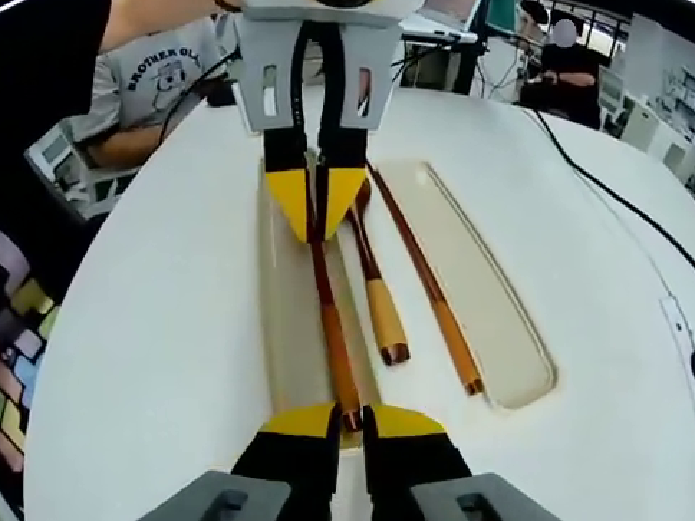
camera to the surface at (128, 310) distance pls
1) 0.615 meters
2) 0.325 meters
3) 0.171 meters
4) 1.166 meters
3
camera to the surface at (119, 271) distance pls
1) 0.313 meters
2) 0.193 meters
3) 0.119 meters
2
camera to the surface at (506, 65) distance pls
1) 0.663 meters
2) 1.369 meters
2
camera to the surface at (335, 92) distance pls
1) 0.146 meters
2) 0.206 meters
1
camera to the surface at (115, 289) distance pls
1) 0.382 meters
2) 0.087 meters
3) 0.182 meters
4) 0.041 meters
3
